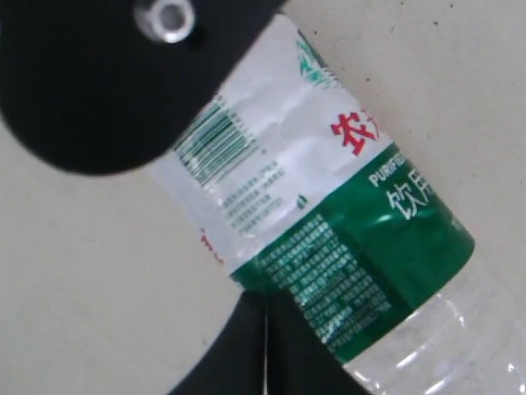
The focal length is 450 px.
Q1. Horizontal alignment with the green-and-white label at (321, 213) requires moving which way, left or right?
A1. Relative to the gripper, the green-and-white label at (321, 213) is on the right.

Q2. Along the gripper's pointing direction, how far is the fingertip plane from the green-and-white label at (321, 213)? [inches]
A2. Projected onto the approach axis, the distance from the fingertips to the green-and-white label at (321, 213) comes to 0.3 in.

Q3. Give the up/down error between the gripper's forward axis and the green-and-white label at (321, 213), measured in the wrist camera view. [inches]
A3. The up/down offset of the green-and-white label at (321, 213) from the tool axis, in the gripper's frame, is 1.1 in up.

